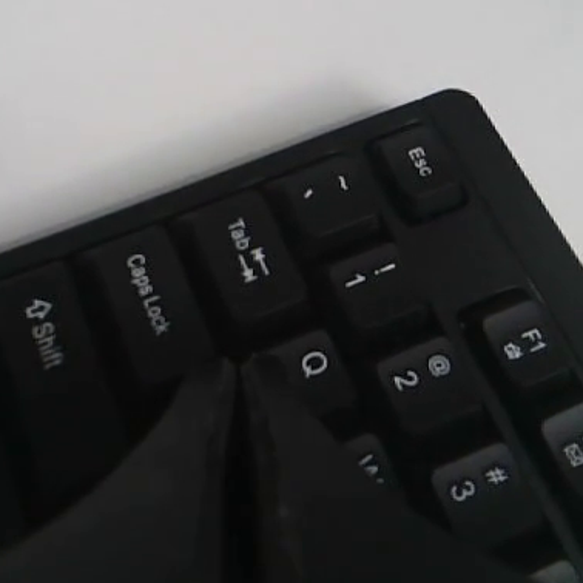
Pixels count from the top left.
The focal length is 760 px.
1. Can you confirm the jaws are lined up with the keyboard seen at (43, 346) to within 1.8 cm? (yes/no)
No
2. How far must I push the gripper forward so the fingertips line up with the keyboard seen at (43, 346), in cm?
Around 1.5 cm to go.
